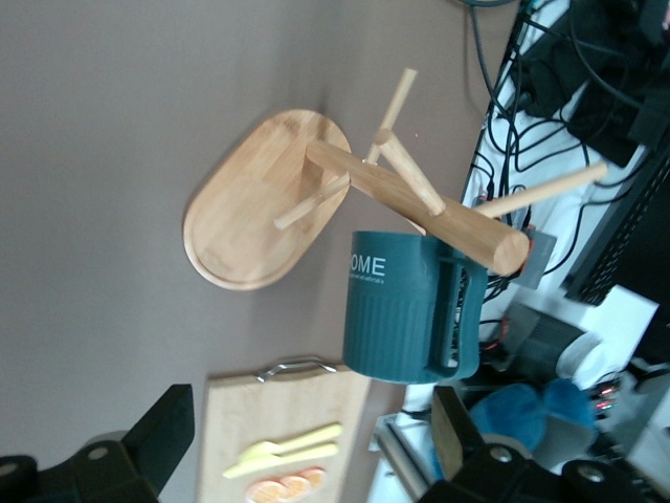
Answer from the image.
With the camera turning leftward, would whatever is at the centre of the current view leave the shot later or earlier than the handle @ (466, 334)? later
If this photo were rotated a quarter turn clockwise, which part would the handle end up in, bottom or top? bottom
